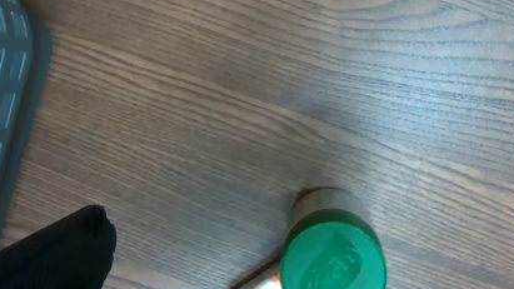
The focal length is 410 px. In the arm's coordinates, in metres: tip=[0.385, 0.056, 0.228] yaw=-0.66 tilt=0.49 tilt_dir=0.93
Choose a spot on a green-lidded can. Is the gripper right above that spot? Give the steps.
Green-lidded can: pixel (332, 259)
Going straight down, the gripper lands at: (311, 136)
Error right in the picture ≈ 0.013 m
Error up in the picture ≈ -0.066 m
Picture right, in the arm's axes = (cos(yaw), sin(yaw)) = (cos(-0.66), sin(-0.66)) = (0.790, -0.613)
Picture up, in the arm's axes = (-sin(yaw), cos(yaw)) = (0.613, 0.790)
Move = error right × picture right + error up × picture up = 0.013 × (0.790, -0.613) + (-0.066) × (0.613, 0.790) = (-0.030, -0.060) m
Goal = tip + move = (0.385, 0.056) + (-0.030, -0.060) = (0.355, -0.004) m
Distance to move = √((-0.030)² + (-0.060)²) = 0.067 m
Lined up (within 0.02 m)? 0.067 ≥ 0.02, so no
